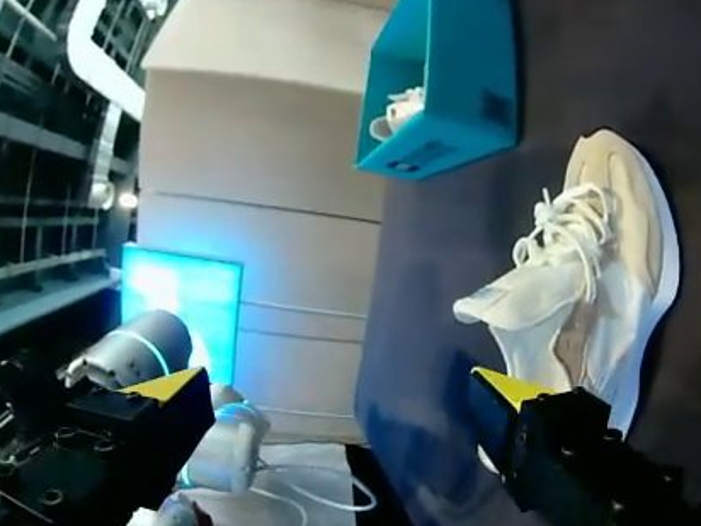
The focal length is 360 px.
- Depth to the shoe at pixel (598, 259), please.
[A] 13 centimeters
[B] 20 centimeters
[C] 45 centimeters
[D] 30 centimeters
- B
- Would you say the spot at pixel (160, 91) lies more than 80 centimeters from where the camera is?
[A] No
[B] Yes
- B
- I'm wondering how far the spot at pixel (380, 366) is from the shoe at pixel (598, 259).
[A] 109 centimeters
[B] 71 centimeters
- B
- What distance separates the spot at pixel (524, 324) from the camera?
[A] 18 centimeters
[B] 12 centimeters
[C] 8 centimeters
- A
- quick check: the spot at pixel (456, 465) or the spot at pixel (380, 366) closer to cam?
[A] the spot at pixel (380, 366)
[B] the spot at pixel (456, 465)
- B
